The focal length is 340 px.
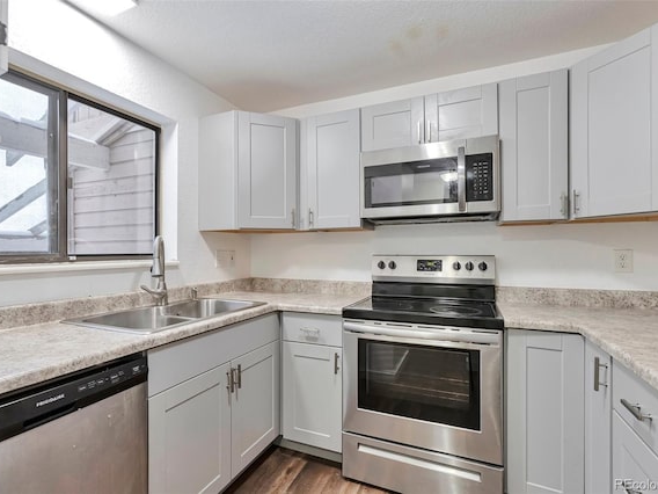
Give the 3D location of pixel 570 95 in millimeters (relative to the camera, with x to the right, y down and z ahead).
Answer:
(1221, -767, 1761)

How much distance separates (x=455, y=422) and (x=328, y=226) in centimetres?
130

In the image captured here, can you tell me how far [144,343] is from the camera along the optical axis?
1.19 metres

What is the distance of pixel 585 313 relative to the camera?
5.60 feet

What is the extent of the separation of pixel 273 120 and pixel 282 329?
4.52 ft

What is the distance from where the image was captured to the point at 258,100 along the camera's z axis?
8.54 feet

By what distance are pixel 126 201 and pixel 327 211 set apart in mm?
1244

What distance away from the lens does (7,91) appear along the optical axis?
4.68 feet

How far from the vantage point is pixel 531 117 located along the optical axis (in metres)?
1.81

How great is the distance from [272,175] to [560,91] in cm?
166

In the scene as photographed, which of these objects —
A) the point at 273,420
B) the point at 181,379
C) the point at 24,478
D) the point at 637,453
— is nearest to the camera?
the point at 24,478

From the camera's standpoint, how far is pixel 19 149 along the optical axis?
1474mm

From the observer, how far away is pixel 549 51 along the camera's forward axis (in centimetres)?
202

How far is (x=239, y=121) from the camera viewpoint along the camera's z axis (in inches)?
86.4

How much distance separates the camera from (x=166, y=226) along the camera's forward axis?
2162 mm

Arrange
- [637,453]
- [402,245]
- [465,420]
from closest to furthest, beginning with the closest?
1. [637,453]
2. [465,420]
3. [402,245]

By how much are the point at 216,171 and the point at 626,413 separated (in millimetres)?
2314

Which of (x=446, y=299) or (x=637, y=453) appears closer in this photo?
(x=637, y=453)

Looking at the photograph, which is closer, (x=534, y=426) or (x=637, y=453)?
(x=637, y=453)

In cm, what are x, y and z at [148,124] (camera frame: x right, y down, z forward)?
(-114, -77, 210)

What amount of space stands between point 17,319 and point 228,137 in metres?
1.47

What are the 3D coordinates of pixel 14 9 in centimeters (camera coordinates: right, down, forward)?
(-126, -95, 132)

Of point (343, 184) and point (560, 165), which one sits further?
point (343, 184)
